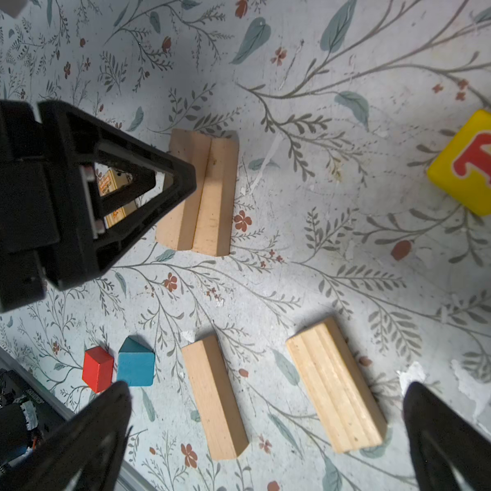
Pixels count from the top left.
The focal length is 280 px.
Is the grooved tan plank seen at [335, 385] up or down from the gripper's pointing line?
down

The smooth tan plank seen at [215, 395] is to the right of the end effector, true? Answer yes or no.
no

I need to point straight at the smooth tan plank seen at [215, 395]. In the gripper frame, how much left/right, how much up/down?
left by 3.5 cm, then down by 8.9 cm

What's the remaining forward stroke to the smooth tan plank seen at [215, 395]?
6.4 cm

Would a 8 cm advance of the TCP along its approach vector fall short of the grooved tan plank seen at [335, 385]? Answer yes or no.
no

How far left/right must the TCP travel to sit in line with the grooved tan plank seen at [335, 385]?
right by 3.7 cm

